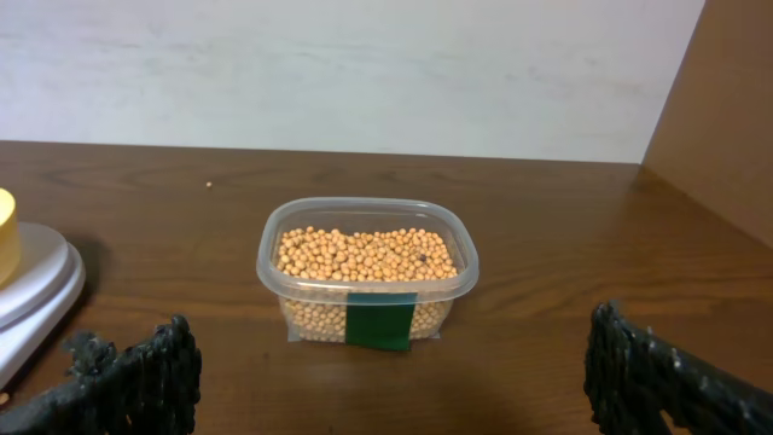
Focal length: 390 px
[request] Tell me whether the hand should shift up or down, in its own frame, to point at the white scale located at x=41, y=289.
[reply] down
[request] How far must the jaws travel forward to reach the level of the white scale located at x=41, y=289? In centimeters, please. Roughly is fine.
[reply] around 15 cm
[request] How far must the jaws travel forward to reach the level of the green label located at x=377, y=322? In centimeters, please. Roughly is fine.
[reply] around 14 cm
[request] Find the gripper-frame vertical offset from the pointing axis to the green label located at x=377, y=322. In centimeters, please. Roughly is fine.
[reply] down: 11 cm
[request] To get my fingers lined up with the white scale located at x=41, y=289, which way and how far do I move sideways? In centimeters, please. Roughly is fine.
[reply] left: 24 cm
